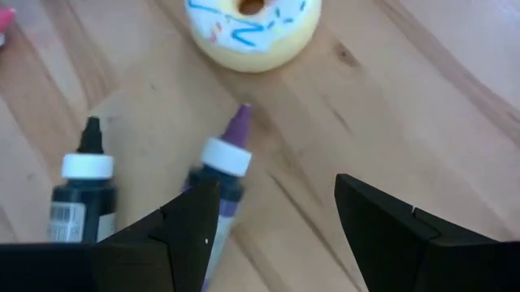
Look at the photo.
Prompt: Sweeping your gaze from the left side of the picture, which of the dark bottle at [79, 191] or the white donut at [253, 29] would you notice earlier?
Response: The dark bottle.

Prompt: Pushing the dark bottle at [79, 191] over toward the white donut at [253, 29]: right or left, camera view?
Response: Right.

Prompt: Viewing this photo on a small screen that starts at the top and scrolls down, which of the white donut at [253, 29] or the dark bottle at [79, 191] comes into view last?
Response: The dark bottle.

